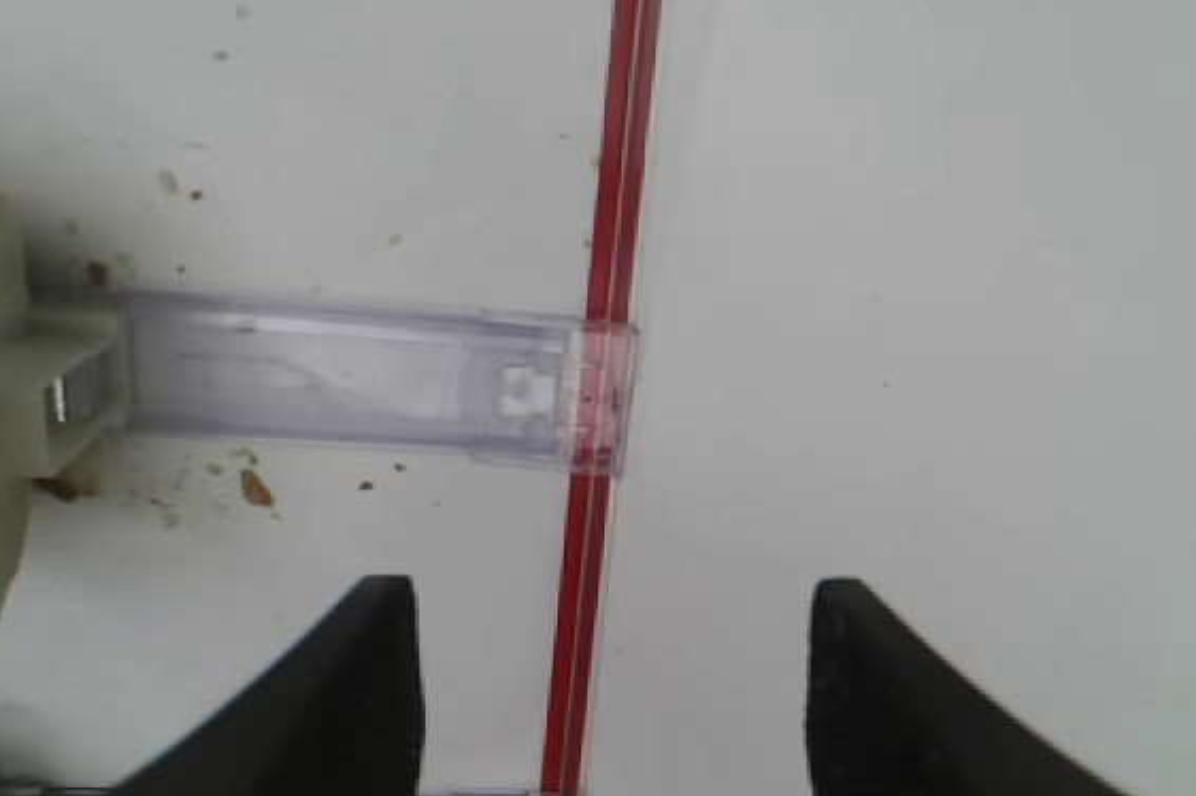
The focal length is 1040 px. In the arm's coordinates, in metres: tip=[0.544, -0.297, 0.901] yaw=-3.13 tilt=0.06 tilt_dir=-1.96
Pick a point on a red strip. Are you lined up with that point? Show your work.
Red strip: pixel (607, 267)
Going straight down, the gripper lands at: (599, 330)
Gap right in the picture ~ 0.002 m
Gap up in the picture ~ 0.015 m
Picture right, in the arm's axes = (cos(yaw), sin(yaw)) = (cos(-3.13), sin(-3.13)) = (-1.000, -0.012)
Picture up, in the arm's axes = (-sin(yaw), cos(yaw)) = (0.012, -1.000)
Move = gap right * picture right + gap up * picture up = 0.002 * (-1.000, -0.012) + 0.015 * (0.012, -1.000) = (-0.002, -0.015) m
Goal = tip + move = (0.544, -0.297) + (-0.002, -0.015) = (0.542, -0.312) m
Length of the move = sqrt((-0.002)**2 + (-0.015)**2) = 0.015 m
Lined up (within 0.02 m)? 0.015 < 0.02, so yes
